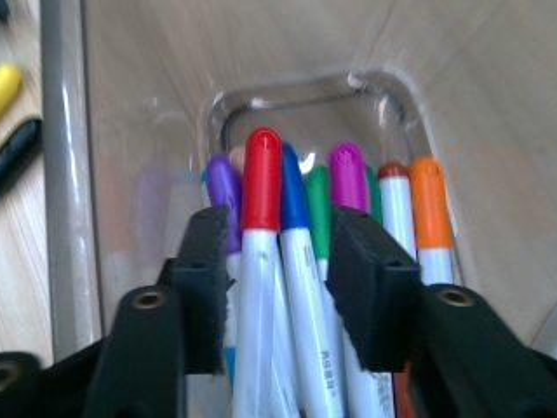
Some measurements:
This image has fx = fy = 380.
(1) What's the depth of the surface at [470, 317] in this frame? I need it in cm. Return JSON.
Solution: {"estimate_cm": 6.7}
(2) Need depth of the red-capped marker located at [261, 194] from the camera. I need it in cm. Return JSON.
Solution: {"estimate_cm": 16.2}
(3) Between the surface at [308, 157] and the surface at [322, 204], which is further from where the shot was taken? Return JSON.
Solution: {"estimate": "surface at [308, 157]"}
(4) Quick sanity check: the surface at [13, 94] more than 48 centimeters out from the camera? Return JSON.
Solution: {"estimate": false}
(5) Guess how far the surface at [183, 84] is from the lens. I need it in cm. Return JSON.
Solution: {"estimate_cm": 21.7}
